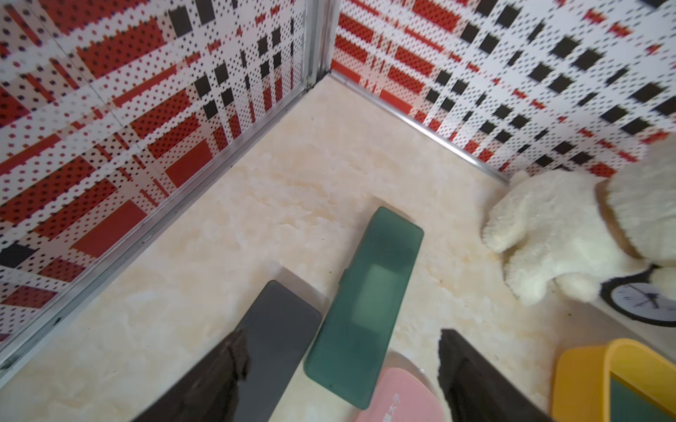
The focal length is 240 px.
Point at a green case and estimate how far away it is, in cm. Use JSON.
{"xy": [346, 356], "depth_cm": 23.5}
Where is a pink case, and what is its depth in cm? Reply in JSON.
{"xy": [402, 402], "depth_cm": 23.5}
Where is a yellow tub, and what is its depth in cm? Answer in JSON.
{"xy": [585, 366], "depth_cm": 25.1}
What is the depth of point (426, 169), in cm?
38.8
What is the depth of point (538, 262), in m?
0.285
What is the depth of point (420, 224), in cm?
34.1
